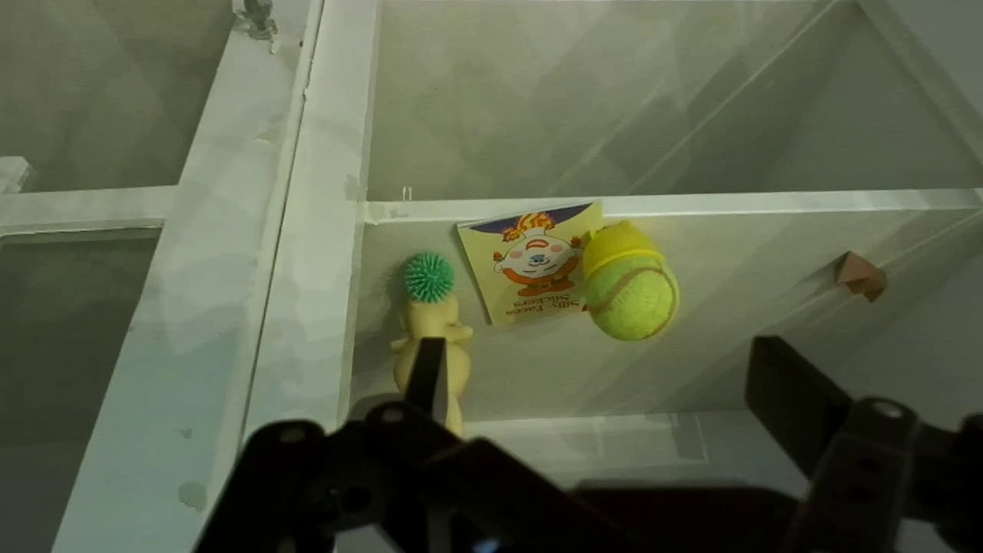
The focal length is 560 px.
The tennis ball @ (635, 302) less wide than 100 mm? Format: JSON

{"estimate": true}

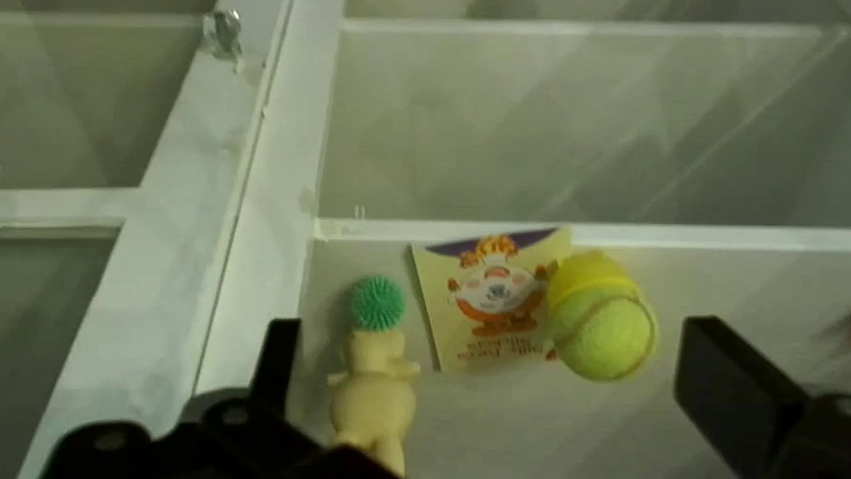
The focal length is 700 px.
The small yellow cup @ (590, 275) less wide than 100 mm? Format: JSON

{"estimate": true}

